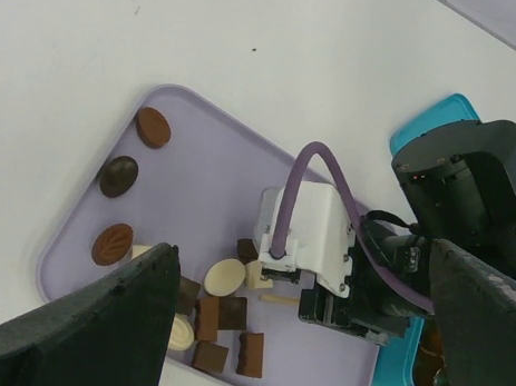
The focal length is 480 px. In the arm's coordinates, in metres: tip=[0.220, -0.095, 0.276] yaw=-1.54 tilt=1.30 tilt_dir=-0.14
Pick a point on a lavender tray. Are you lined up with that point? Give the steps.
Lavender tray: pixel (188, 207)
Spot straight below the gripper: (116, 325)
Error right in the image ~ 0.047 m
Error up in the image ~ 0.101 m
Image right, in the arm's axes = (cos(yaw), sin(yaw)) = (cos(-1.54), sin(-1.54)) = (0.031, -1.000)
Image up, in the arm's axes = (-sin(yaw), cos(yaw)) = (1.000, 0.031)
Move = error right * image right + error up * image up = 0.047 * (0.031, -1.000) + 0.101 * (1.000, 0.031) = (0.102, -0.044) m
New position = tip + move = (0.220, -0.095) + (0.102, -0.044) = (0.322, -0.139) m
Distance to move = sqrt(0.102**2 + (-0.044)**2) = 0.111 m
Lined up (within 0.02 m)? 0.111 >= 0.02, so no
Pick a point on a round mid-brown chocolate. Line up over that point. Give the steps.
Round mid-brown chocolate: pixel (153, 126)
Spot straight below the gripper: (116, 325)
Error right in the image ~ 0.005 m
Error up in the image ~ 0.162 m
Image right, in the arm's axes = (cos(yaw), sin(yaw)) = (cos(-1.54), sin(-1.54)) = (0.031, -1.000)
Image up, in the arm's axes = (-sin(yaw), cos(yaw)) = (1.000, 0.031)
Move = error right * image right + error up * image up = 0.005 * (0.031, -1.000) + 0.162 * (1.000, 0.031) = (0.162, 0.000) m
New position = tip + move = (0.220, -0.095) + (0.162, 0.000) = (0.382, -0.095) m
Distance to move = sqrt(0.162**2 + 0.000**2) = 0.162 m
Already lined up (within 0.02 m)? 0.162 >= 0.02, so no
